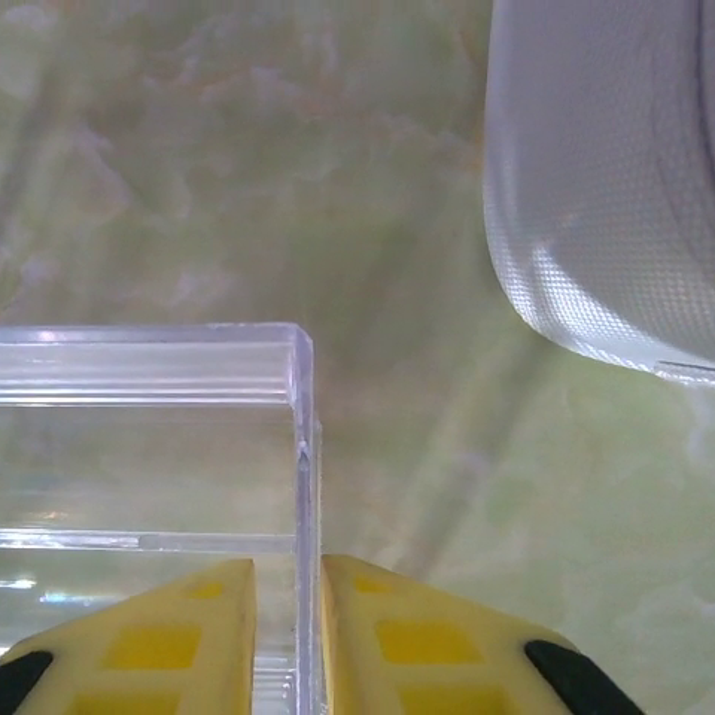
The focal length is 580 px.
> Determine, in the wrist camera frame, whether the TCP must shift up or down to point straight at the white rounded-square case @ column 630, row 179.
up
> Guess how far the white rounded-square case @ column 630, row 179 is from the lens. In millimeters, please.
84
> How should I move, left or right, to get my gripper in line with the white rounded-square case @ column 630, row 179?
right
